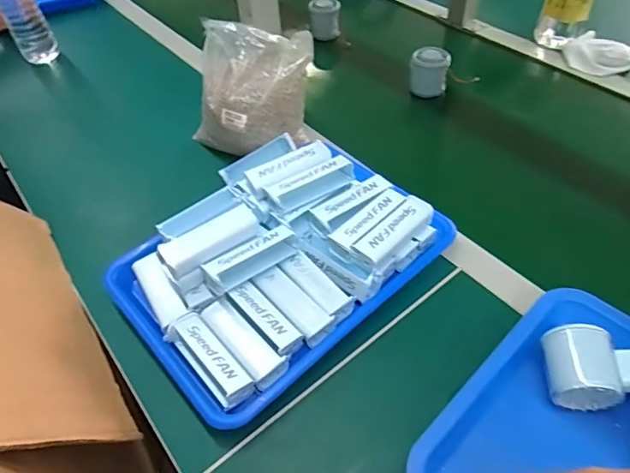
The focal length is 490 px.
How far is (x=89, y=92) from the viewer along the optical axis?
88.7 cm

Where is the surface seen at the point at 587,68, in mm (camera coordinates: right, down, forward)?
(453, -279, 809)

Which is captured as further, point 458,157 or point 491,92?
point 458,157

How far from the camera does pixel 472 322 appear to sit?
50.8cm

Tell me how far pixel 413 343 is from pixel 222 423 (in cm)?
20.3

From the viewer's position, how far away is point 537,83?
92.1cm

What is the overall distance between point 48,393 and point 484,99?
938 mm

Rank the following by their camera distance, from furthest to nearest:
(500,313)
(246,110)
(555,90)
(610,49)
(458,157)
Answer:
1. (458,157)
2. (555,90)
3. (610,49)
4. (246,110)
5. (500,313)

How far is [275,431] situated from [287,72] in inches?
16.22

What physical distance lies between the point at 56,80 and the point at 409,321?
2.624 ft

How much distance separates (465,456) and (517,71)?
77.0cm

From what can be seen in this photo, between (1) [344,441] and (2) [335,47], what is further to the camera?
(2) [335,47]

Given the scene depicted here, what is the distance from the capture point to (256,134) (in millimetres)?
633

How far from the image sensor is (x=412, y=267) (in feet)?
1.710

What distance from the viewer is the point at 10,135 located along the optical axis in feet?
2.541

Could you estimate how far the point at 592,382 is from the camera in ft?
1.305

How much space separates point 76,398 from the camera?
435 mm

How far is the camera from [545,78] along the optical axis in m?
0.906

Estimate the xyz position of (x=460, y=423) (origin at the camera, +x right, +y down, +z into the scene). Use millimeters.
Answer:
(124, 159, 415)

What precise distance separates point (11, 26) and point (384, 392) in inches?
35.62

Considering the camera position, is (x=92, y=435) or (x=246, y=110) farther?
(x=246, y=110)

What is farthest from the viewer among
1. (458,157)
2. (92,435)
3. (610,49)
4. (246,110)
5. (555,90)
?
(458,157)

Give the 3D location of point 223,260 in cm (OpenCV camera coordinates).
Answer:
(-9.3, 2.4, 49.5)
